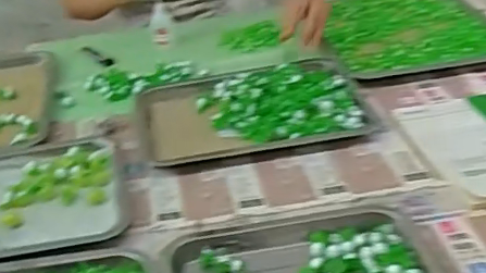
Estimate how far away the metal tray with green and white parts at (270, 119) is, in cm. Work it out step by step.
Opposite edges: (139, 129), (359, 92)
Real size ≈ 31.1 cm
Size in pixels = √((359 − 139)² + (129 − 92)²) = 223 px
Focal length ≈ 610 px
Depth = focal length × real size / size in pixels = 610 × 31.1 / 223 = 85.1 cm
